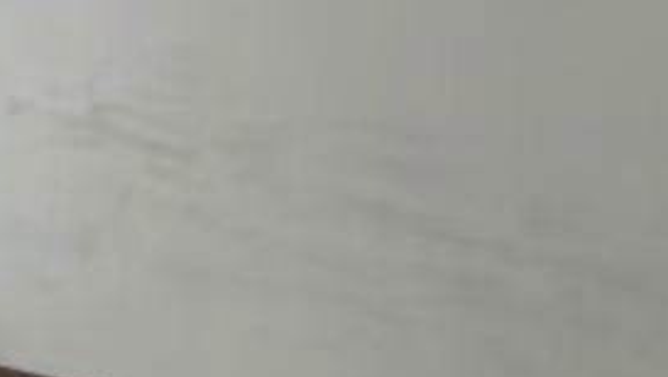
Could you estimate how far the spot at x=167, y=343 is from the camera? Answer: 39.1 cm
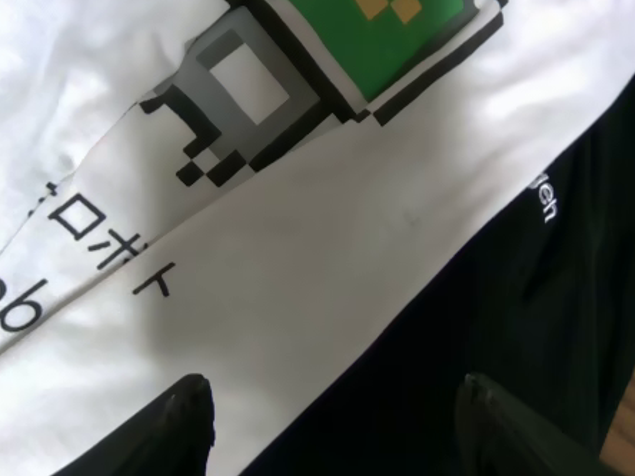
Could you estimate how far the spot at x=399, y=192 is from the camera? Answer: 16.0 cm
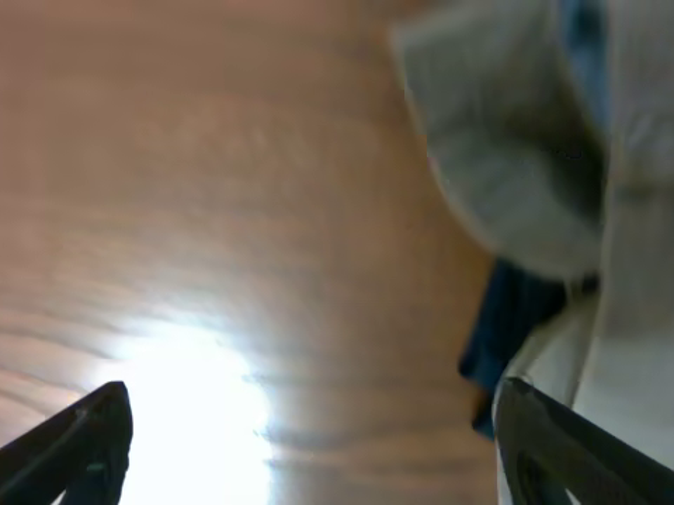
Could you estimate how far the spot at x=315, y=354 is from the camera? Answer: 23.9 cm
